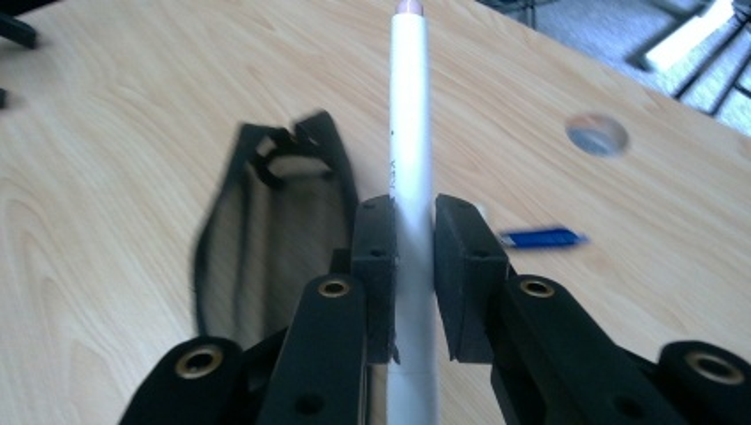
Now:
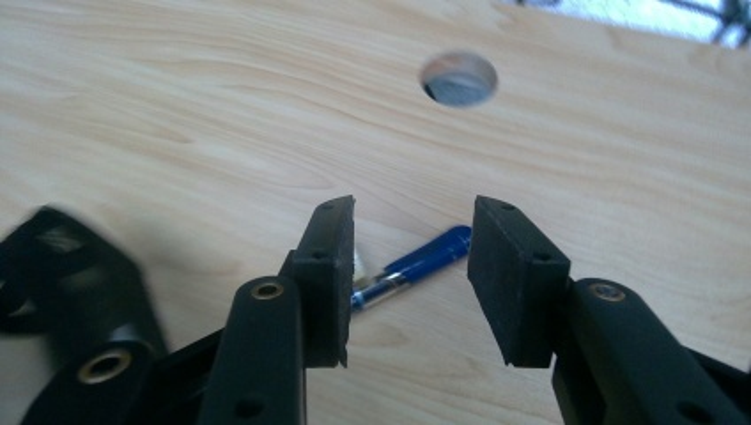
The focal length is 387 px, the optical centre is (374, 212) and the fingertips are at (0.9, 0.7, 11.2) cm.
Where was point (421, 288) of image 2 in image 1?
[520, 257]
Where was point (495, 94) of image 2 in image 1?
[623, 155]
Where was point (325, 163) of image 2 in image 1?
[477, 155]
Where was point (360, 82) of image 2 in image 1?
[520, 111]
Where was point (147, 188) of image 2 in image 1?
[354, 128]
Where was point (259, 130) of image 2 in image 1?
[439, 118]
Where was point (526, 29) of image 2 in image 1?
[668, 116]
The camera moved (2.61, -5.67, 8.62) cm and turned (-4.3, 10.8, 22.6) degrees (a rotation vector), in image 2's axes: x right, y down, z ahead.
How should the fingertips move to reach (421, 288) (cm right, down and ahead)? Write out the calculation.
Match in image 1: (520, 257)
Lens distortion: small
Corrected for the turn = (520, 257) rotated by (4.3, -10.8, -22.6) degrees = (443, 184)
Shift in y = 184 - 288 = -104 px
Pixels from centre = 184 - 212 = -28 px
Depth = (focal length * move down - pixels from centre * move ahead) / shift = (387 * (-5.67) - (-28) * 8.62) / (-104) = (-2194.29 - (-241.36)) / (-104) = -1952.93 / (-104) = 18.8 cm
Right of the camera = (x - centre x) * depth / focal length = (421 - 374) * 18.8 / 387 = 2.3 cm
Down from the camera = (y - centre y) * depth / focal length = (288 - 212) * 18.8 / 387 = 3.7 cm
Offset = (right, down, depth) - fingertips = (2.3, 3.7, 18.8) - (0.9, 0.7, 11.2) = (1.4, 3.0, 7.6) cm
Between the fingers? no
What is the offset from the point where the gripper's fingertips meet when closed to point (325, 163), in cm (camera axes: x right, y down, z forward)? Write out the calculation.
Match in image 1: (477, 155)
Lens distortion: small
Corrected for the turn = (477, 155) rotated by (4.3, -10.8, -22.6) degrees = (370, 106)
Shift in y = 106 - 163 = -57 px
Pixels from centre = 106 - 212 = -106 px
Depth = (focal length * move down - pixels from centre * move ahead) / shift = (387 * (-5.67) - (-106) * 8.62) / (-57) = (-2194.29 - (-913.72)) / (-57) = -1280.57 / (-57) = 22.5 cm
Right of the camera = (x - centre x) * depth / focal length = (325 - 374) * 22.5 / 387 = -2.8 cm
Down from the camera = (y - centre y) * depth / focal length = (163 - 212) * 22.5 / 387 = -2.8 cm
Offset = (right, down, depth) - fingertips = (-2.8, -2.8, 22.5) - (0.9, 0.7, 11.2) = (-3.7, -3.5, 11.3) cm
Between the fingers? no
